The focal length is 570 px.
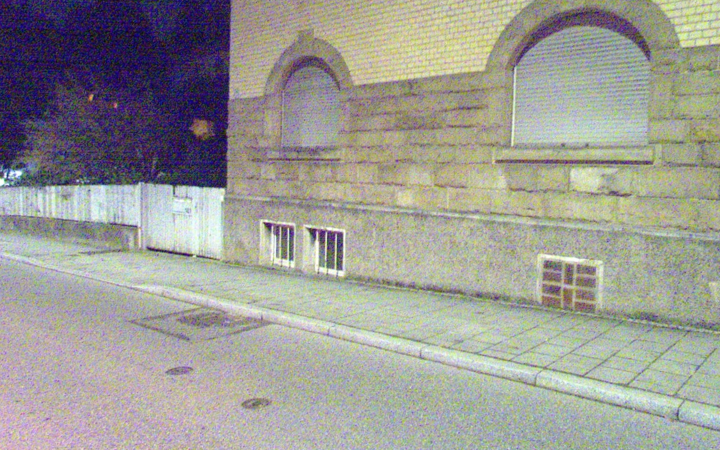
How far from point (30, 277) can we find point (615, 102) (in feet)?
32.6

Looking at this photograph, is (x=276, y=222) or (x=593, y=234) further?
(x=276, y=222)

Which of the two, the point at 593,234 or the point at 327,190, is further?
the point at 327,190

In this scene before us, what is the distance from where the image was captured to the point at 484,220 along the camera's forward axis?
23.1 ft

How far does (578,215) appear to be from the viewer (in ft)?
20.4

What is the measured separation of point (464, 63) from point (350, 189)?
264 centimetres

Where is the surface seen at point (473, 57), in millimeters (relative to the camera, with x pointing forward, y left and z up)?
(7077, -1444, 2061)

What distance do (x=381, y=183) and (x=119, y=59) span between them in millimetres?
40581

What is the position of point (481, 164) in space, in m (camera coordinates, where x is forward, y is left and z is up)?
(7.12, -1.53, 0.74)

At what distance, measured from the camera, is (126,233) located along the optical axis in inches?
548

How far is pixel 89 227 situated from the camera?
50.6ft

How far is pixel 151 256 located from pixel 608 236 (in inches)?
398

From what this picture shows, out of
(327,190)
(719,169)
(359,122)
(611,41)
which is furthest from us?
(327,190)

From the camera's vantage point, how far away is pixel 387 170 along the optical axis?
812 cm

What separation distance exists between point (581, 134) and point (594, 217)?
97 cm

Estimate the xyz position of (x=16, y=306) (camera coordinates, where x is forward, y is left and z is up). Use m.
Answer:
(7.84, 4.46, -1.02)

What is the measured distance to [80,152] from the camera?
688 inches

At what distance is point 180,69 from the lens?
133 feet

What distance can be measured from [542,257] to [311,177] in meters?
4.20

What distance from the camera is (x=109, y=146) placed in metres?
17.7

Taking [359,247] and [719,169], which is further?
[359,247]

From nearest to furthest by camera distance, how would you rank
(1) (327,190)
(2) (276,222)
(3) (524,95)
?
(3) (524,95), (1) (327,190), (2) (276,222)

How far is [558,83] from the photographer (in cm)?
653
